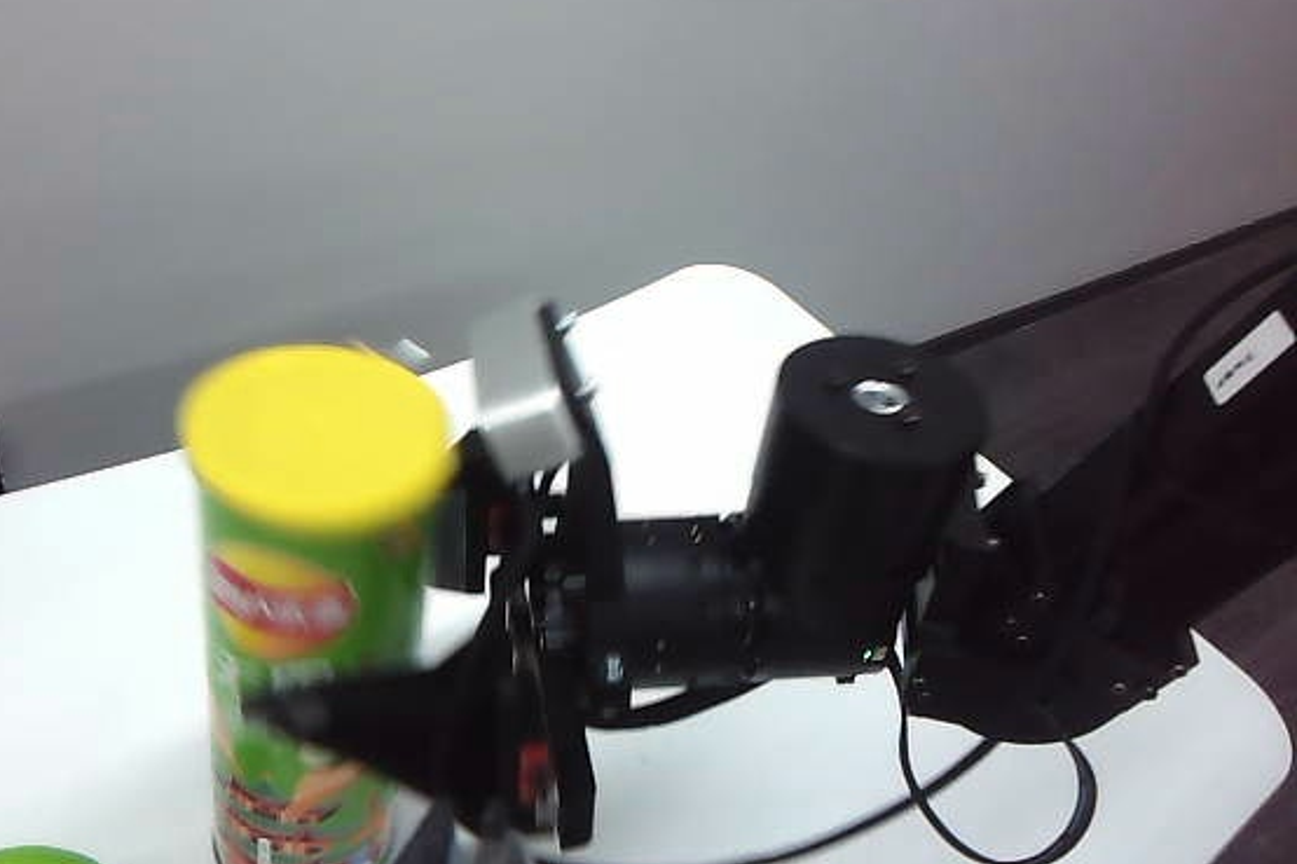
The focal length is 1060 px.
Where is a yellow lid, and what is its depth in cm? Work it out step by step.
Position in the image: (310, 436)
Endpoints: (181, 439), (448, 439)
Apparent span = 448 - 181 = 267 px
Actual span ~ 7.0 cm
Distance from the camera = focal length * actual span / apparent span = 1060 * 7.0 / 267 = 27.8 cm
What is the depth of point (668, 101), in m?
1.07
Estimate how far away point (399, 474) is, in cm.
28.5
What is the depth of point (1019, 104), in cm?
142.6
